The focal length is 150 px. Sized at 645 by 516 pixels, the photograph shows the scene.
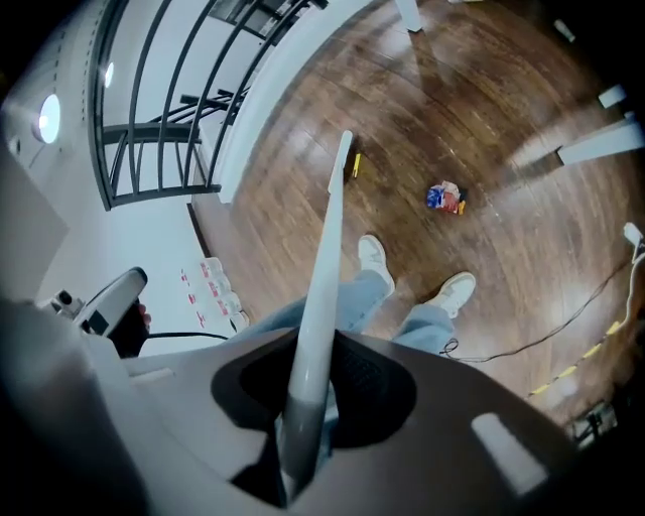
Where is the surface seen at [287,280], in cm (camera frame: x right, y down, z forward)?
(-21.4, 17.7, 100.7)

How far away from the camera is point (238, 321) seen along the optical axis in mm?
1628

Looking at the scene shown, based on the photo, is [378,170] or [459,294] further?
[378,170]

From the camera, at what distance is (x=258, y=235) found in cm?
107.1

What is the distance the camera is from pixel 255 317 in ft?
5.19

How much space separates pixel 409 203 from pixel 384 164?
0.551ft

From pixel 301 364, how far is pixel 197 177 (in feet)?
9.05

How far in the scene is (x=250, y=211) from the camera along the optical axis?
105.6 centimetres

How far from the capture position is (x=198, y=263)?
1661mm

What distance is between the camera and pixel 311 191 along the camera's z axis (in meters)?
0.70

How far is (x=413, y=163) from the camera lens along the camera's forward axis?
429mm

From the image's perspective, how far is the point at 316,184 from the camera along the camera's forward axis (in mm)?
677

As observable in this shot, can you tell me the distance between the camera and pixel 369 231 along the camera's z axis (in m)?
0.60

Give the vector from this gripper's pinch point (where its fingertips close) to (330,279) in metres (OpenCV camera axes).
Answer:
(0.016, -0.033, 0.016)

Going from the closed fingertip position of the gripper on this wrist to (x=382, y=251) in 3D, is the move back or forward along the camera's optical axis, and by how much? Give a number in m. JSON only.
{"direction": "forward", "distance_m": 0.461}

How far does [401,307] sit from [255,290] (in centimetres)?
123.1

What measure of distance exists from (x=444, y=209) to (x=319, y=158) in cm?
54.7

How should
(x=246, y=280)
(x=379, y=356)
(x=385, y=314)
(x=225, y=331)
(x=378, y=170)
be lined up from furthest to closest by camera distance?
(x=225, y=331) → (x=246, y=280) → (x=385, y=314) → (x=378, y=170) → (x=379, y=356)

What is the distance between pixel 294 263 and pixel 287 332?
0.83 metres

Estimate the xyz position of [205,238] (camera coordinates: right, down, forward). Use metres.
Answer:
(-1.759, -0.248, 2.021)

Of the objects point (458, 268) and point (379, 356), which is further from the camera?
point (458, 268)

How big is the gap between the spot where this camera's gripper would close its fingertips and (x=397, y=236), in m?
0.54

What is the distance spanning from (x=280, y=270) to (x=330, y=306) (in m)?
0.95

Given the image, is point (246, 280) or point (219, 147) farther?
point (246, 280)

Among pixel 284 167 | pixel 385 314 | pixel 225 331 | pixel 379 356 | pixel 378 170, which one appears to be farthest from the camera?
pixel 225 331

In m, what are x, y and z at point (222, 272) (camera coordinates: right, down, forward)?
(-1.250, 0.234, 1.763)

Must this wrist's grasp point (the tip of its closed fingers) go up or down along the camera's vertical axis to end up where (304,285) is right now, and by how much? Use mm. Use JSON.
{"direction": "down", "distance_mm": 138}
